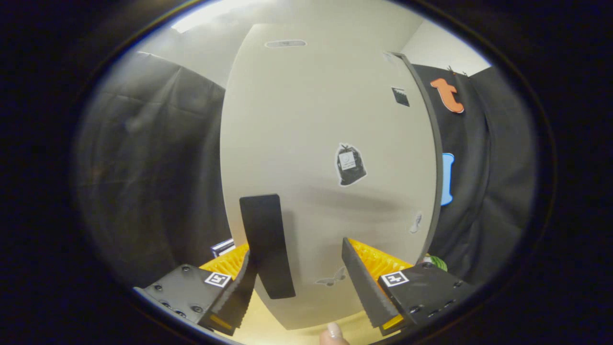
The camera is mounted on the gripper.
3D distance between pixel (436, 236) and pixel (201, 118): 62.7 in
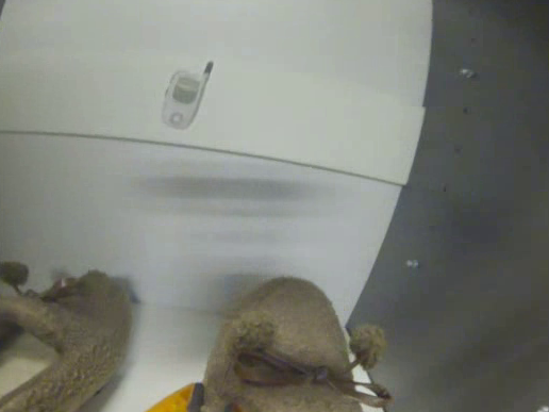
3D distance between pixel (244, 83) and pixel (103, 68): 4.1 in
